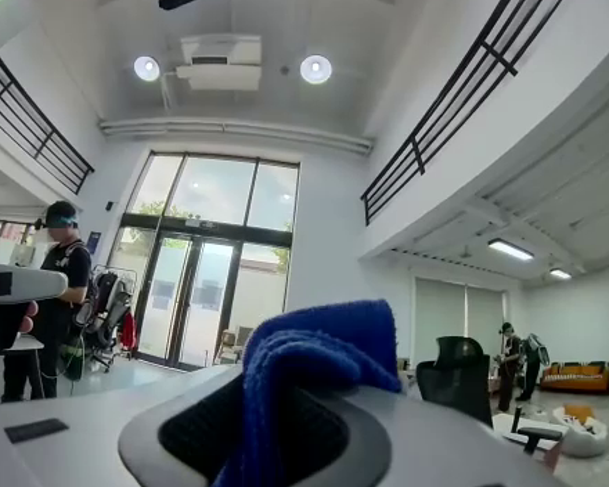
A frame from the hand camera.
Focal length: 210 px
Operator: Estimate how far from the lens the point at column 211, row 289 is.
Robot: 3321 millimetres
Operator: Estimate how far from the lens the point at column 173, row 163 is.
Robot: 4074 millimetres
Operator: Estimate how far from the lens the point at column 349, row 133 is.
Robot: 4456 millimetres
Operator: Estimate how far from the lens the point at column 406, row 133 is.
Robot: 3062 millimetres
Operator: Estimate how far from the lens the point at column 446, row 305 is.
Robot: 4056 millimetres
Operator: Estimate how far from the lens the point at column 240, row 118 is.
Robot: 4148 millimetres
